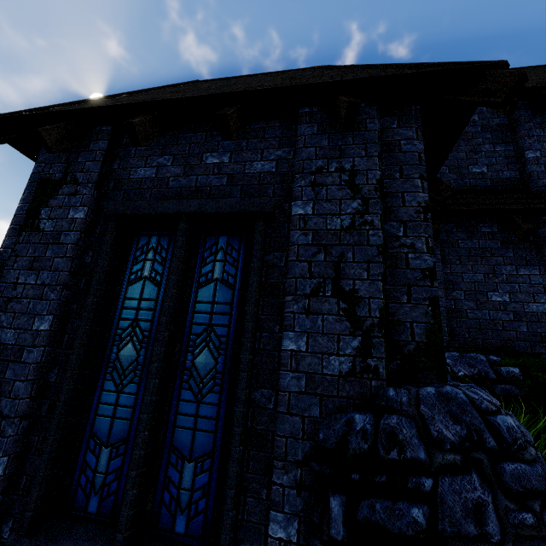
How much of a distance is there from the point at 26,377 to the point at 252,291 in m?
2.76

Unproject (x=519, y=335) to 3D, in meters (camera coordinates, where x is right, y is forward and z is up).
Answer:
(4.63, 5.11, -1.17)

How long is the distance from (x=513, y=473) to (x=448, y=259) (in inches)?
184

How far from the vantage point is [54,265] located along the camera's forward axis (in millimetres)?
3508

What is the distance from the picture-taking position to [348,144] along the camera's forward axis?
327cm

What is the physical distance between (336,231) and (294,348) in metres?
1.31

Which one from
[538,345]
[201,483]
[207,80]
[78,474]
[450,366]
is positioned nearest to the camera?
[201,483]

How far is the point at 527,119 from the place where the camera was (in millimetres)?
6176

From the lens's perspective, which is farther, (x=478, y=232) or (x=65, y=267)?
(x=478, y=232)

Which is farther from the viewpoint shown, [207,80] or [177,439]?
[207,80]

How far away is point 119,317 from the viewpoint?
3.48 m

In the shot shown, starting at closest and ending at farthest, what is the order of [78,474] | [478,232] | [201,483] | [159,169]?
[201,483] < [78,474] < [159,169] < [478,232]

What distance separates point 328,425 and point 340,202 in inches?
88.0

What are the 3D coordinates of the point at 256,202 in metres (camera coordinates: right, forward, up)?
(-0.20, 3.33, 0.86)

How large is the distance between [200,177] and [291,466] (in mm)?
3533

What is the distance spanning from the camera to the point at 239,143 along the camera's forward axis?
3.85 meters

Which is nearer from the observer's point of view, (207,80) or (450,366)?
(450,366)

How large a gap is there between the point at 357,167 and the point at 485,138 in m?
5.55

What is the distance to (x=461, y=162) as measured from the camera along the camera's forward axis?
636cm

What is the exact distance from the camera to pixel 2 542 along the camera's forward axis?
2807 mm

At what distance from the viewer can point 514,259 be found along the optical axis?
5527mm

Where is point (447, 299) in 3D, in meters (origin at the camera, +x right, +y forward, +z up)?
(3.53, 5.53, -0.53)

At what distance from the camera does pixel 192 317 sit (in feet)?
10.8
